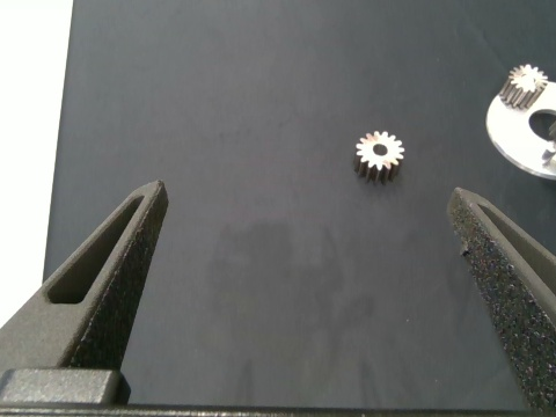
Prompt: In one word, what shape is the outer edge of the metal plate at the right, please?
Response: Round

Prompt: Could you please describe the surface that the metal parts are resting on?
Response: A smooth, dark grey surface

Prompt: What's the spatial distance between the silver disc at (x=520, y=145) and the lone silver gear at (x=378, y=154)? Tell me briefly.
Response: Just about 167 mm.

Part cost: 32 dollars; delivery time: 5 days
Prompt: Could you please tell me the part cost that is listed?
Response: The listed part cost is 32 dollars.

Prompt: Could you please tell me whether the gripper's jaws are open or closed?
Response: The gripper's jaws are open.

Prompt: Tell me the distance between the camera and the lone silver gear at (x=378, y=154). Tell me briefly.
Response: Somewhere near 412 mm.

